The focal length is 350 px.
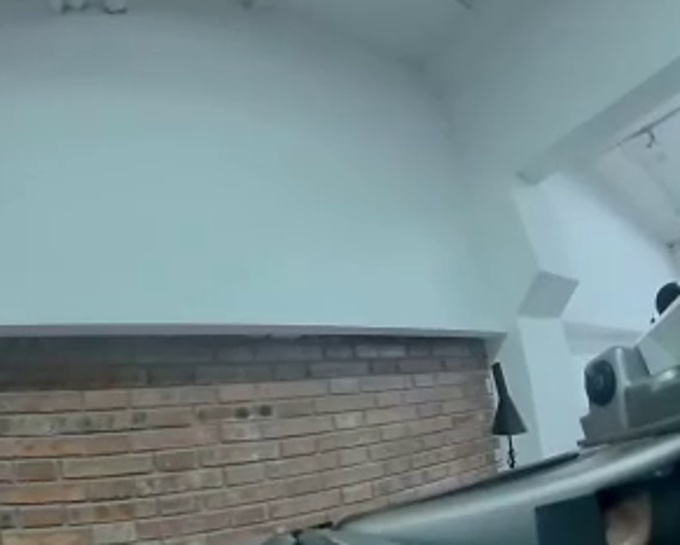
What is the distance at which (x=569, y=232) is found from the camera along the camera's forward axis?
2.335 m

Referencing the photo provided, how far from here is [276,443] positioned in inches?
36.91

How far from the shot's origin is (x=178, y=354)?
91.1 cm

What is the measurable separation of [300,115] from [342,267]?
67.1cm

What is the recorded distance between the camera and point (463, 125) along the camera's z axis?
195.2cm

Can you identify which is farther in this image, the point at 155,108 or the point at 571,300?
the point at 571,300

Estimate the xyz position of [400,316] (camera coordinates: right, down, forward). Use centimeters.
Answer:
(21.0, 14.8, 121.0)

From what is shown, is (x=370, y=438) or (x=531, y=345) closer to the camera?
(x=370, y=438)

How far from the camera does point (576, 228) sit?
2453mm

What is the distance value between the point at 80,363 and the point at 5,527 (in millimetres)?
479

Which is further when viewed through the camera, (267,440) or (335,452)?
(335,452)

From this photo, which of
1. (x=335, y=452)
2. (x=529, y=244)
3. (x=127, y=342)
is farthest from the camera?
(x=529, y=244)

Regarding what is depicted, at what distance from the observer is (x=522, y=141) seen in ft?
5.434

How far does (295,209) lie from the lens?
1174 millimetres

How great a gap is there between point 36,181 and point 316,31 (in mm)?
1603

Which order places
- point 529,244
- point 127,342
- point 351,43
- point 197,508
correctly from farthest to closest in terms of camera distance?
point 351,43 > point 529,244 > point 127,342 > point 197,508

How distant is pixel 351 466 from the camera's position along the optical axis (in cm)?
102.3

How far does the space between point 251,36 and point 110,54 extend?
2.121 ft

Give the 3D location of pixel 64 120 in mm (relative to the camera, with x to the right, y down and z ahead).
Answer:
(-820, -521, 903)

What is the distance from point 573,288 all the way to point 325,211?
127.3 cm

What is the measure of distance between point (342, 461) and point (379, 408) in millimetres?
241

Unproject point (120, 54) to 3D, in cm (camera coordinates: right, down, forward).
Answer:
(-76.9, -85.7, 112.3)

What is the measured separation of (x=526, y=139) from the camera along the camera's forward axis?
1639mm
